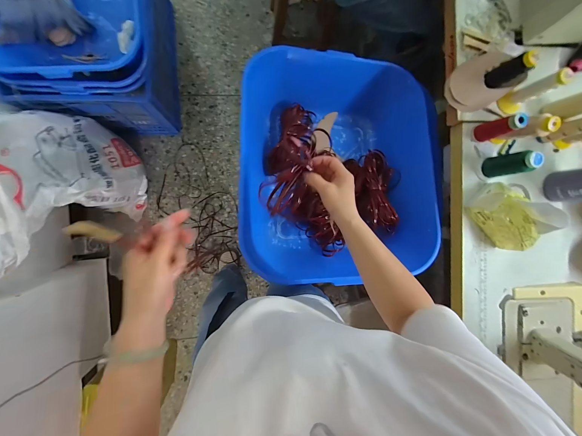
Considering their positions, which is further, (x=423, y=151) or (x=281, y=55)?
(x=423, y=151)

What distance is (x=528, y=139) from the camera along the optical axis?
25.94 inches

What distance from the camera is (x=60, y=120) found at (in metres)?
0.886

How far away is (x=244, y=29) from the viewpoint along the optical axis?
1.321 meters

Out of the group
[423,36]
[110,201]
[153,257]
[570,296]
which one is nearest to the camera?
[153,257]

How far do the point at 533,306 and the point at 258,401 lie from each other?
0.818 metres

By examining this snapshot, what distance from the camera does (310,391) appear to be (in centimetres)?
23.0

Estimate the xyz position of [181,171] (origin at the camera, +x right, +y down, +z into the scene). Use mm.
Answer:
(-567, -243, 1306)

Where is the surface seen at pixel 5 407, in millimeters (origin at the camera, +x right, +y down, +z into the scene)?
(-882, 588, 779)

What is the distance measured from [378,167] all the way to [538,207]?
37.0 centimetres

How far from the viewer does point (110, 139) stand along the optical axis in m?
1.046

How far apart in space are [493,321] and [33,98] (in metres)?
1.557

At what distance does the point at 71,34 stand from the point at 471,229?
1.389 meters

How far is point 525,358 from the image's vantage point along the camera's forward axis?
684mm

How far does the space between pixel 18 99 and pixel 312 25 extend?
4.211 ft

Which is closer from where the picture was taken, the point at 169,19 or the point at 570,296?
the point at 570,296

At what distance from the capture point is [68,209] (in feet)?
3.591

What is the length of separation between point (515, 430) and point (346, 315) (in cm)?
73.6

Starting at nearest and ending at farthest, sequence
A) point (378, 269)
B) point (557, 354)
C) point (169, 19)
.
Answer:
point (378, 269) < point (557, 354) < point (169, 19)

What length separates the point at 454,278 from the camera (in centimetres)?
68.0

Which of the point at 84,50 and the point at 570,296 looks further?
the point at 84,50

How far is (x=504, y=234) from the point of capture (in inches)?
23.87

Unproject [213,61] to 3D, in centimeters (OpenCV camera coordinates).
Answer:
(-39.5, -80.0, 128.6)
